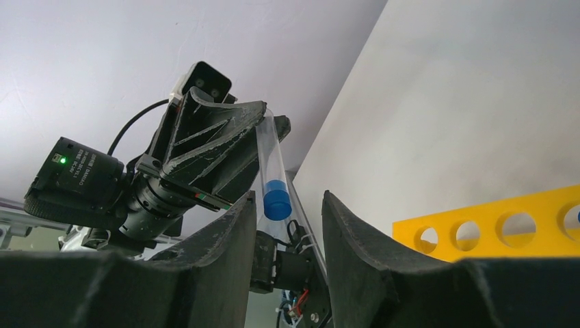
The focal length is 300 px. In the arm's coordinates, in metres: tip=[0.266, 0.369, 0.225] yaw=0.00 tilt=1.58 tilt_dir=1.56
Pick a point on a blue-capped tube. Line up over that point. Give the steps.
Blue-capped tube: pixel (274, 188)
Spot straight below the gripper: (289, 197)
Gap right in the image ≈ 0.007 m (measured parallel to the ground, though from here the point appears left of the landing spot)
Gap up in the image ≈ -0.003 m
Image right, in the arm's axes = (cos(yaw), sin(yaw)) = (cos(0.00), sin(0.00)) = (1.000, 0.000)
Image up, in the arm's axes = (-sin(yaw), cos(yaw)) = (0.000, 1.000)
Move = gap right × image right + gap up × image up = 0.007 × (1.000, 0.000) + (-0.003) × (0.000, 1.000) = (0.007, -0.003) m
New position = tip + move = (0.266, 0.369) + (0.007, -0.003) = (0.273, 0.366) m
Distance to move = √(0.007² + (-0.003)²) = 0.008 m
Already lined up (within 0.02 m)? 0.008 < 0.02, so yes
